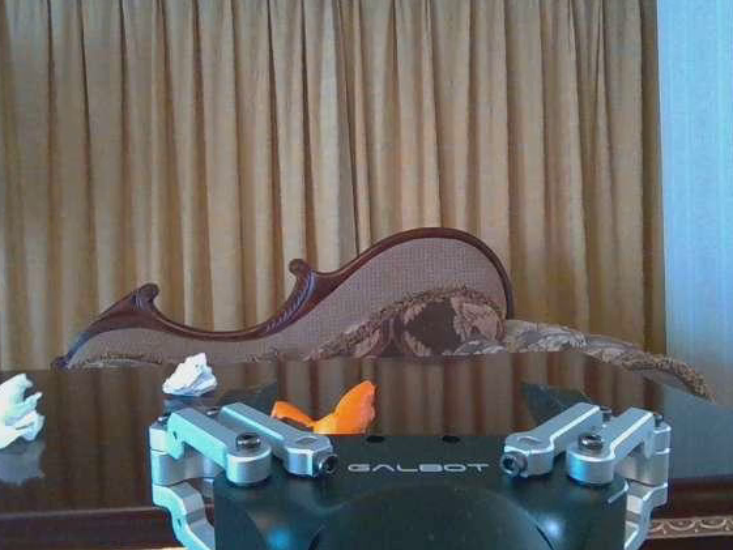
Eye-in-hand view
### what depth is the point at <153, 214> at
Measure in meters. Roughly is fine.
2.40 m

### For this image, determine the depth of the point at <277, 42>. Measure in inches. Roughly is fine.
95 in

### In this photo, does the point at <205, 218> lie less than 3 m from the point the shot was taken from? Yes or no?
Yes

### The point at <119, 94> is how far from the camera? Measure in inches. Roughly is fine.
94 in

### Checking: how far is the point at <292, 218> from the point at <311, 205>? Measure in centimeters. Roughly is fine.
11 cm

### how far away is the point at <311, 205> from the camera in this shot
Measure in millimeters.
2420 mm

